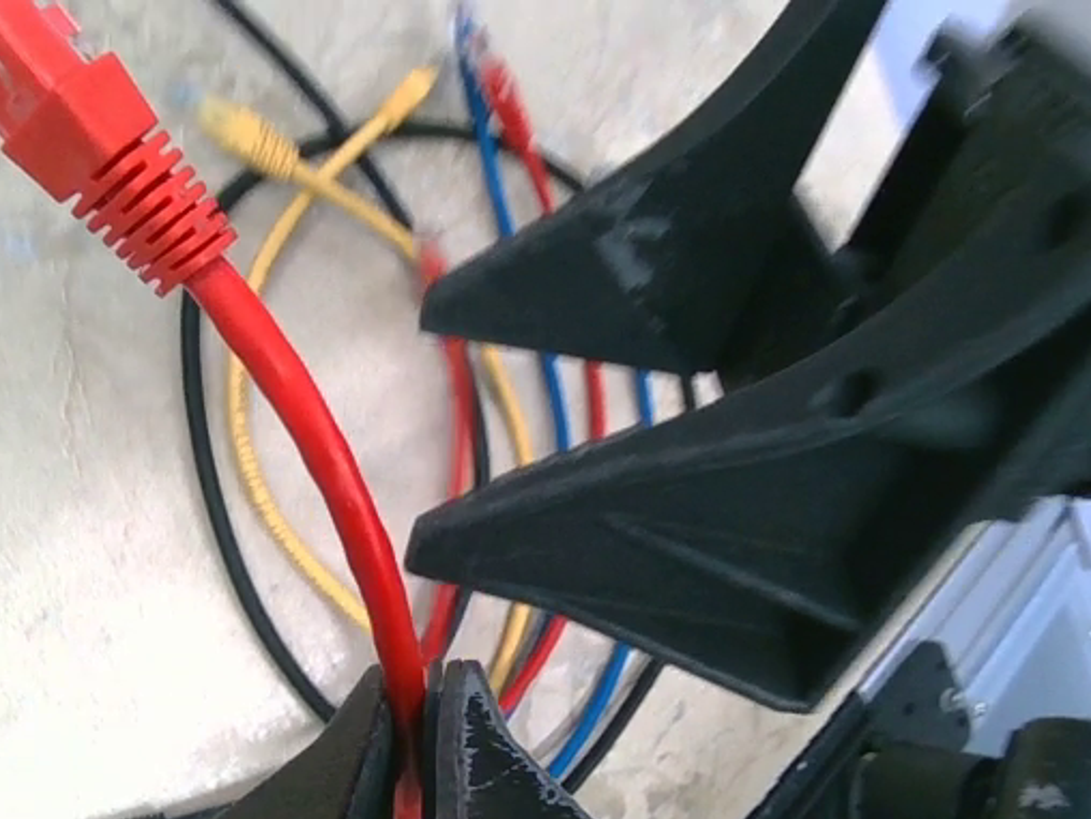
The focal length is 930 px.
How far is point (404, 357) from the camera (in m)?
0.342
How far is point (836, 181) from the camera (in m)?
0.502
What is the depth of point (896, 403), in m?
0.129
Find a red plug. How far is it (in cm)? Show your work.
Position in the image: (63, 102)
Edge pixels: (22, 169), (139, 92)
Size in the image = sqrt((139 - 22)**2 + (169 - 92)**2) = 140 px
Real size ~ 1.4 cm
Distance from the camera = focal length * real size / size in the image = 930 * 1.4 / 140 = 9.3 cm
